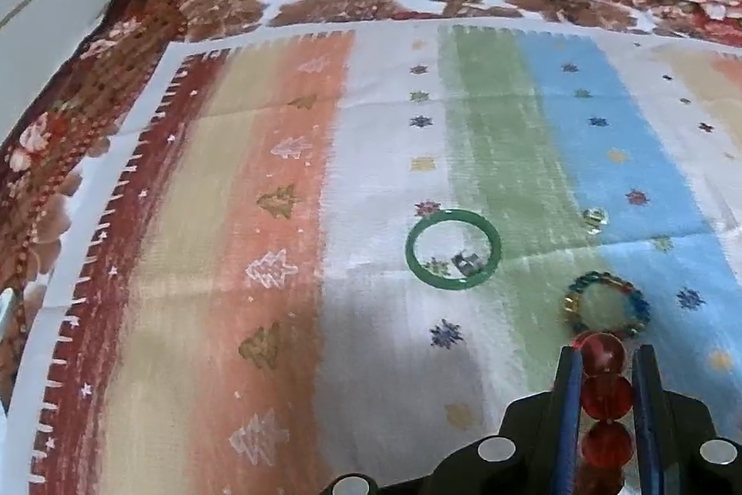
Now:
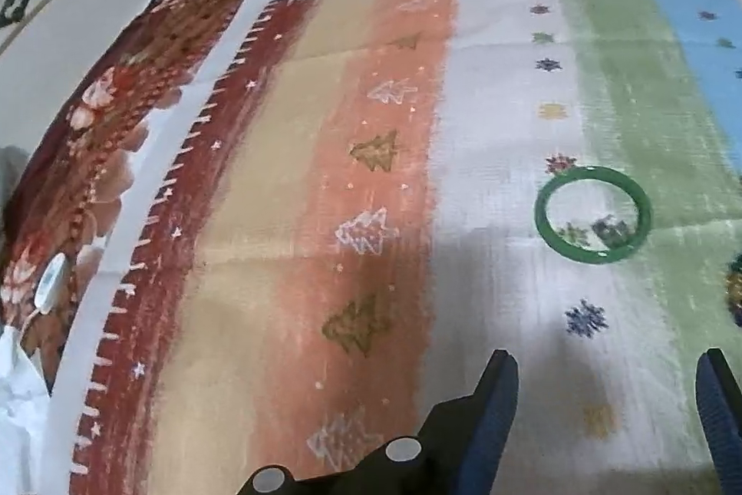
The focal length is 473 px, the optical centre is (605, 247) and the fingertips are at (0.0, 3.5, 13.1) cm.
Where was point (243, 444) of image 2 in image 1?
[179, 446]
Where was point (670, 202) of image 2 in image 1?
[519, 236]
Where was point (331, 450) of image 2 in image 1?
[249, 446]
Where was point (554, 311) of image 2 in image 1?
[420, 329]
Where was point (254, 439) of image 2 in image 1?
[188, 441]
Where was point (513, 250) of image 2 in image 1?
[388, 281]
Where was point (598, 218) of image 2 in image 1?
[457, 252]
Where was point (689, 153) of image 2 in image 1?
[539, 194]
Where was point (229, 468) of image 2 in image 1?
[169, 467]
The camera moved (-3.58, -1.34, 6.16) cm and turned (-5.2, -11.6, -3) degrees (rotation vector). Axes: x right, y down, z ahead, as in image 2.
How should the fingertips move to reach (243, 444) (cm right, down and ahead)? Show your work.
Match in image 1: (179, 446)
Lens distortion: too large to triangulate
Estimated depth ≈ 18.0 cm
Right of the camera ≈ -19.3 cm
Down from the camera ≈ 10.5 cm
Offset = (right, down, depth) − fingertips = (-19.3, 10.5, 18.0) − (0.0, 3.5, 13.1) = (-19.3, 7.0, 4.9) cm
Between the fingers? no
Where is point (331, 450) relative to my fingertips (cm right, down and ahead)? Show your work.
Match in image 1: (249, 446)
Lens distortion: too large to triangulate
Estimated depth ≈ 19.1 cm
Right of the camera ≈ -13.6 cm
Down from the camera ≈ 10.1 cm
Offset = (right, down, depth) − fingertips = (-13.6, 10.1, 19.1) − (0.0, 3.5, 13.1) = (-13.6, 6.6, 6.0) cm
Between the fingers? no
